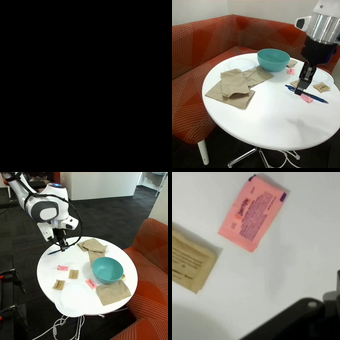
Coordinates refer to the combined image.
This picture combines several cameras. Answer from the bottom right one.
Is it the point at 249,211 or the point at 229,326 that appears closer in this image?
the point at 249,211

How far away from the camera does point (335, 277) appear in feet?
0.742

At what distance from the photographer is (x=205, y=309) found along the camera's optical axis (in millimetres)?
261

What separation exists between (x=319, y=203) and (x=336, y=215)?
0.058 ft

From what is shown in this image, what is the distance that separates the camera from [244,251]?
231 mm

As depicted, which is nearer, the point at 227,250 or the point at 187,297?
the point at 227,250

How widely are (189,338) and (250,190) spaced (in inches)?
6.51

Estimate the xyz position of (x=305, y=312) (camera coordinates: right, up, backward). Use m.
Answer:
(0.022, -0.025, -0.111)

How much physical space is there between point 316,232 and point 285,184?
0.047 m

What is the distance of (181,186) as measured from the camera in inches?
8.62

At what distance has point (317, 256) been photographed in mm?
222

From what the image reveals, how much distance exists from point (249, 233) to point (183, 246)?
5.7 cm

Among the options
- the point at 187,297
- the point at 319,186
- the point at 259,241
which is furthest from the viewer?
the point at 187,297

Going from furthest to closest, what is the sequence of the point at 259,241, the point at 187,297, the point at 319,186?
the point at 187,297 > the point at 259,241 > the point at 319,186

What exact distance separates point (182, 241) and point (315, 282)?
0.122 m

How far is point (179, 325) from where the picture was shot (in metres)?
0.273

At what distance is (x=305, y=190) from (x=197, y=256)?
109 millimetres

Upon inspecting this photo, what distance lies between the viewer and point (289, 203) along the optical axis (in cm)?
20.9

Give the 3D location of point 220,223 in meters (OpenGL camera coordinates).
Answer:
(-0.029, 0.027, -0.225)

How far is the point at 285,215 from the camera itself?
0.213 m

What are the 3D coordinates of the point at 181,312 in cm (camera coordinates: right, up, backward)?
(-7.0, -5.5, -26.6)

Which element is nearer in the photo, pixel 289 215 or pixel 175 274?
pixel 289 215

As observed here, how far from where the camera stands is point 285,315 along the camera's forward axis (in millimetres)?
111
